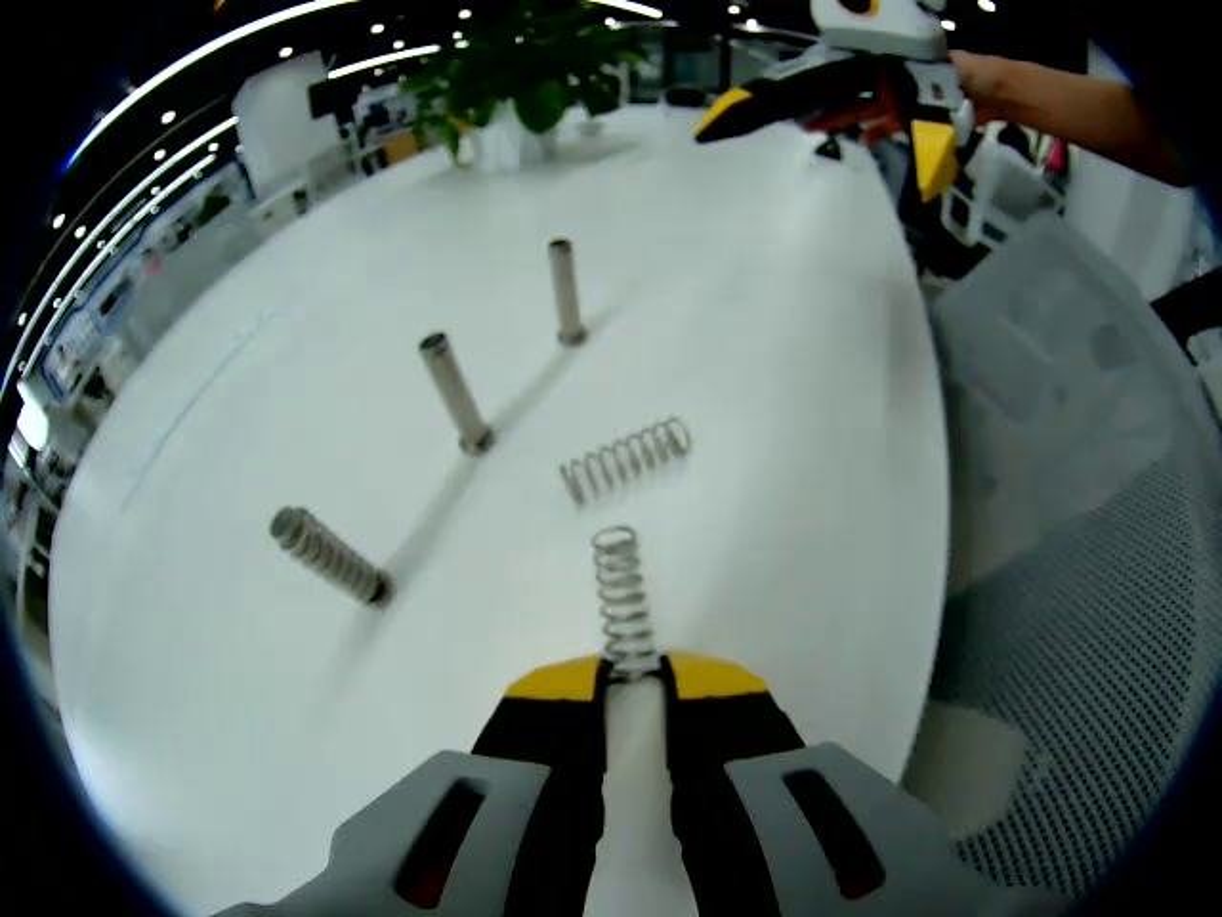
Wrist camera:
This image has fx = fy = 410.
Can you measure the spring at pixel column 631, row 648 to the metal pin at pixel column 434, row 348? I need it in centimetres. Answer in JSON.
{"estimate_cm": 12.0}

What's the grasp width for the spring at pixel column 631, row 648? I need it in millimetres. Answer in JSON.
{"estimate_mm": 16}

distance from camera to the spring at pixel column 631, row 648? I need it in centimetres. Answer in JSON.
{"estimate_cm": 12.1}

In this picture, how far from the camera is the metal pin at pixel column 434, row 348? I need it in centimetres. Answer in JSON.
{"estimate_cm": 12.5}

